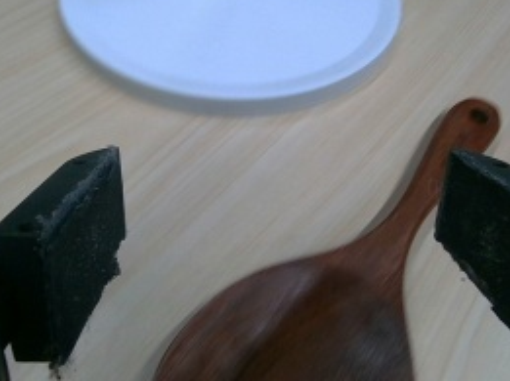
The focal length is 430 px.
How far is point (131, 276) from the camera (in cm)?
16.4
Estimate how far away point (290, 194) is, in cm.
19.0
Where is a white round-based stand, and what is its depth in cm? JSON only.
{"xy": [229, 12], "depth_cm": 24.9}
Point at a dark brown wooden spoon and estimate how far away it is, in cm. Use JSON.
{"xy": [339, 303], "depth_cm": 15.3}
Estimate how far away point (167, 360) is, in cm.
14.2
